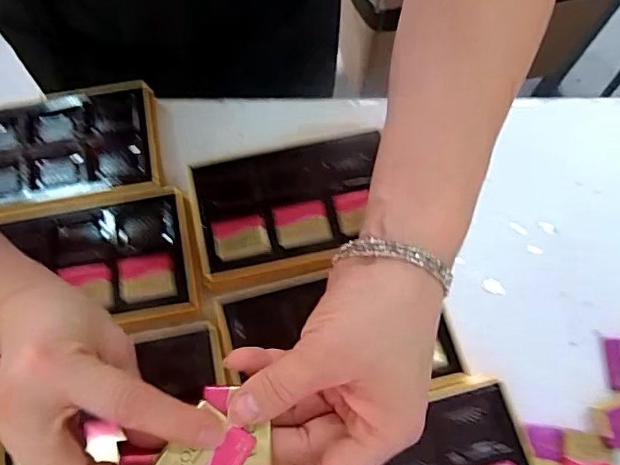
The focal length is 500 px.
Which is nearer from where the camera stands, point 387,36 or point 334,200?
point 334,200

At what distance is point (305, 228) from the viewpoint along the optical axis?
15.45 inches

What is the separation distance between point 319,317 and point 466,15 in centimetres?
17.6

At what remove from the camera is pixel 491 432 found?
0.345 m

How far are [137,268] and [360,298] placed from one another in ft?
0.742

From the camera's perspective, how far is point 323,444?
0.741 ft

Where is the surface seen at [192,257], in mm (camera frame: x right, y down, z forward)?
(-94, 21, 378)

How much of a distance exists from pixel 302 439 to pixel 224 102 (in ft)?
1.103

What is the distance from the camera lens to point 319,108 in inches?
18.72

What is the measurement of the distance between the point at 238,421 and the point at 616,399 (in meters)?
0.313

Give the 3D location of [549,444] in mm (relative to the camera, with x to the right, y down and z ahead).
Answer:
(171, 155, 361)

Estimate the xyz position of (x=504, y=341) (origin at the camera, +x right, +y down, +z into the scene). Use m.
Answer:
(0.155, 0.091, 0.411)

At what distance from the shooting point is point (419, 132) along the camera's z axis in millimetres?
256

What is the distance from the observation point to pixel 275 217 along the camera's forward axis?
0.396 m

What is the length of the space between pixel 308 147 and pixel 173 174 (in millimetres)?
120

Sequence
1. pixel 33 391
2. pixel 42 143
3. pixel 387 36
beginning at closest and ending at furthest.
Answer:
1. pixel 33 391
2. pixel 42 143
3. pixel 387 36

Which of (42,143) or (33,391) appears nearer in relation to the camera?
(33,391)

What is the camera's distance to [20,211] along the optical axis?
1.182 feet

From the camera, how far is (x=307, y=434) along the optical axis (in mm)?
231

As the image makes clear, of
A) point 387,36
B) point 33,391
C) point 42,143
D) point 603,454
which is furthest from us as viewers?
point 387,36

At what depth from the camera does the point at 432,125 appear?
254mm

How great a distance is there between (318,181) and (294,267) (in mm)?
78
